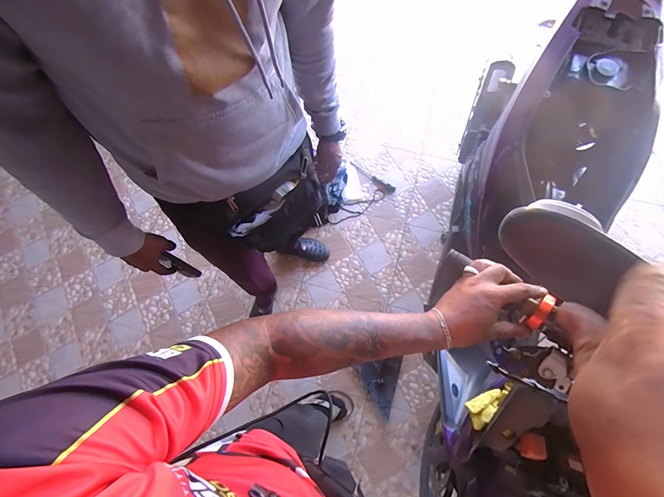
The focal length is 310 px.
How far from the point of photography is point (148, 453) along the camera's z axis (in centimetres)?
22.5

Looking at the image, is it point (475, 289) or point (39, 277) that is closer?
point (475, 289)

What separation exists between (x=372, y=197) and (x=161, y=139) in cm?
118.2

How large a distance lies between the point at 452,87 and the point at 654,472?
76.46 inches

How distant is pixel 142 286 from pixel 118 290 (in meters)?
0.10

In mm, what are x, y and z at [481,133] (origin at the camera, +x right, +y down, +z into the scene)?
(569, -438, 1185)

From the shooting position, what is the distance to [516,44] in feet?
5.27

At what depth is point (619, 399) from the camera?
0.12 metres

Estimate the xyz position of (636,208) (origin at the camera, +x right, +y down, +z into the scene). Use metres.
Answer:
(1.453, -0.189, 1.482)

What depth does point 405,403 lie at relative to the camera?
125.8 cm

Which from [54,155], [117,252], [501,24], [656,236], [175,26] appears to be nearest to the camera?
[175,26]

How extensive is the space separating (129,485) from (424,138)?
6.206 ft

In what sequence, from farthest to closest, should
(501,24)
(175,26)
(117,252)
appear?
(501,24), (117,252), (175,26)

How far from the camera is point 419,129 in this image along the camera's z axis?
175.7 centimetres

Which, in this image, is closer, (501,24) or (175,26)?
(175,26)

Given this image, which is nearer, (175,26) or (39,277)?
(175,26)

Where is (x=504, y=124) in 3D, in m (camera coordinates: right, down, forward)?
(0.501, -0.359, 0.901)

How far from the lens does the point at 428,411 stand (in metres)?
1.24

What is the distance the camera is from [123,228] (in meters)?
0.53

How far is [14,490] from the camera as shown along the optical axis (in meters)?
0.16

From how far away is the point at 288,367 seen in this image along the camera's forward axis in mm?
369

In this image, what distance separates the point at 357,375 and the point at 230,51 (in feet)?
4.00

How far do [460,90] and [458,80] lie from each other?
0.05 meters
